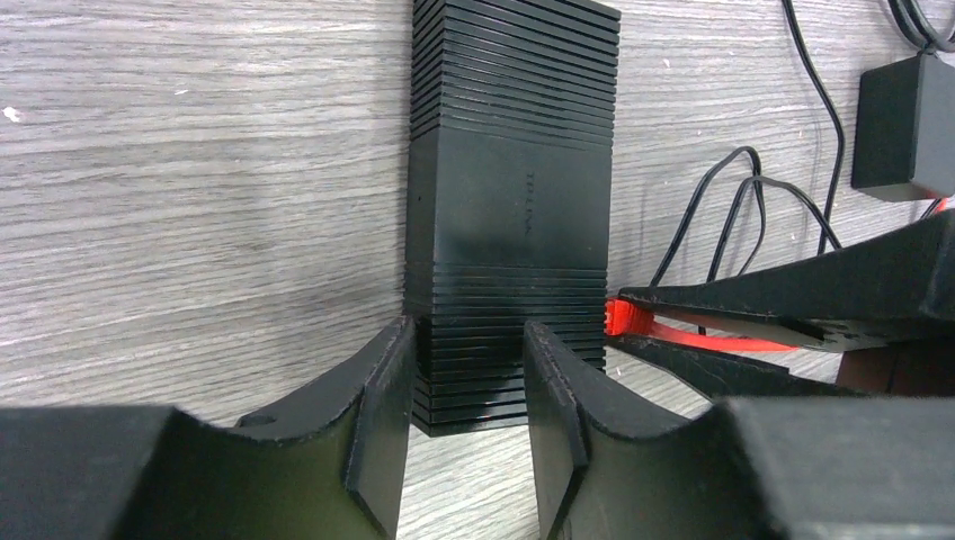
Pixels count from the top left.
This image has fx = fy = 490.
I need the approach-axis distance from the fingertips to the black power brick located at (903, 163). about 12.9 centimetres
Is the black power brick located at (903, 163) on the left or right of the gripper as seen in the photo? right
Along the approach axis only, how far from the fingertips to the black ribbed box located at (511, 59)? about 6.2 centimetres
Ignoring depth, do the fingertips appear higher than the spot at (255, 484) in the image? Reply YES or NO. YES
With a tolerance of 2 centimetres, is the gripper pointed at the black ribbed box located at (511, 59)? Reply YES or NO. NO
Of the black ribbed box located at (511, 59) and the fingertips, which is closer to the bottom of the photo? the fingertips
